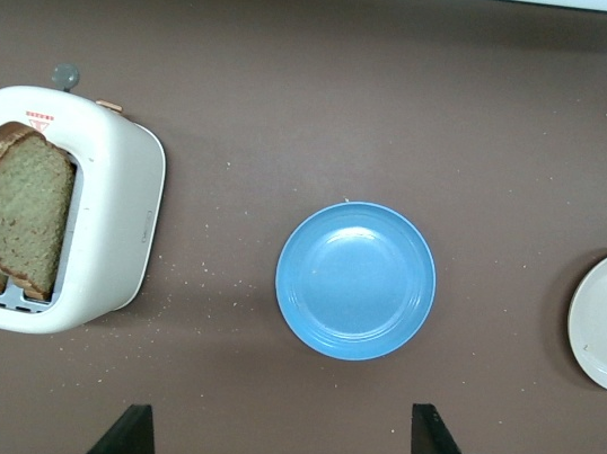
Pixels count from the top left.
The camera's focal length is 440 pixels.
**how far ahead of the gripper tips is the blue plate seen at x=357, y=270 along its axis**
39.4 centimetres.

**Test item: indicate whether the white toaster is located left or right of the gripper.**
Left.

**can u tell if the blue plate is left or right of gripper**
Right.

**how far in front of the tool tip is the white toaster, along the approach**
24.9 centimetres.

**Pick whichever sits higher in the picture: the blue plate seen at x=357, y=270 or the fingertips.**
The blue plate seen at x=357, y=270.

